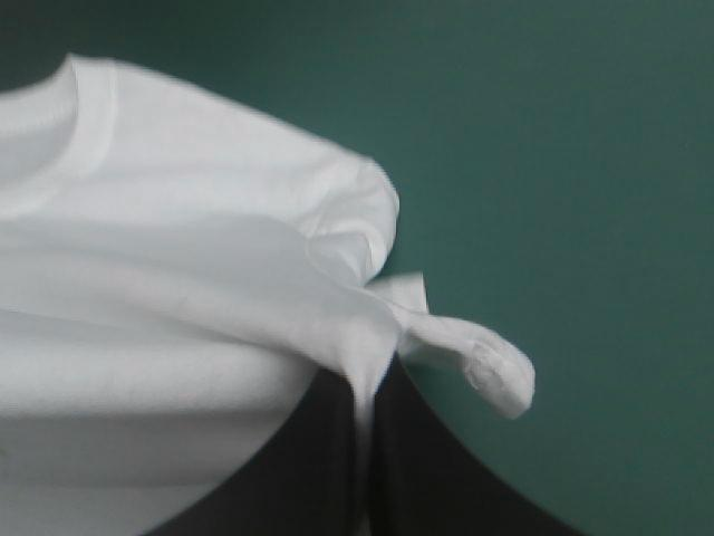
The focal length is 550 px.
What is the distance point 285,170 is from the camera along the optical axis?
1.113ft

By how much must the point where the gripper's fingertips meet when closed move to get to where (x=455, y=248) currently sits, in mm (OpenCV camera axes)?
(60, -28, 215)

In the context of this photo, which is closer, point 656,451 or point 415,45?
point 656,451

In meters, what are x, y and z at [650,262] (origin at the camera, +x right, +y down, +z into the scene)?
(0.175, 0.012, 0.329)

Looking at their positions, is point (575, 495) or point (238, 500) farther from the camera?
point (575, 495)

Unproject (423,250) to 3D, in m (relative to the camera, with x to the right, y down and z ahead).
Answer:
(0.042, 0.005, 0.339)

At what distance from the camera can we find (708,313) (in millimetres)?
322

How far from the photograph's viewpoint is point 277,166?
34.0 cm

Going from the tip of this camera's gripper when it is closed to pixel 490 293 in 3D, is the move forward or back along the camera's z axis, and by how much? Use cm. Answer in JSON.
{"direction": "forward", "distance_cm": 20.9}

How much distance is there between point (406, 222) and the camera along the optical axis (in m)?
0.343

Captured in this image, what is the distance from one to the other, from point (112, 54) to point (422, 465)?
0.379 metres

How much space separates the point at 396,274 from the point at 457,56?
149 mm

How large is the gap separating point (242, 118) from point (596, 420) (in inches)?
10.86

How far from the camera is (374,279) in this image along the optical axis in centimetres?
33.2

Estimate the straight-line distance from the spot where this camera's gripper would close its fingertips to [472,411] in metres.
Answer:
0.217

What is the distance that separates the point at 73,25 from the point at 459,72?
0.862 ft

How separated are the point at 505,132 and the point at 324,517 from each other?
32.0 cm

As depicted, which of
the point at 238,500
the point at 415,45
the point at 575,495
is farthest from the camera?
the point at 415,45

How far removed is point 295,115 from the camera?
36.0 centimetres

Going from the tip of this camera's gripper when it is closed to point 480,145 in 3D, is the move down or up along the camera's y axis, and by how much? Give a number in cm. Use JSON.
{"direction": "up", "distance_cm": 9.3}

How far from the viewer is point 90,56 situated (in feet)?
1.229

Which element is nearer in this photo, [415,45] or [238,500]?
[238,500]

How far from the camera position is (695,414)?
311mm

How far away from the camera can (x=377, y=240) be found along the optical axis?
325mm

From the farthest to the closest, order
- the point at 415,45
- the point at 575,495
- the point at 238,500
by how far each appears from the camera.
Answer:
the point at 415,45 > the point at 575,495 > the point at 238,500

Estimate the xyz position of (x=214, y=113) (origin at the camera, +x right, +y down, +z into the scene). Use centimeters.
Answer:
(-8.8, -8.1, 34.7)

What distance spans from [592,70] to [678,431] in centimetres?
22.1
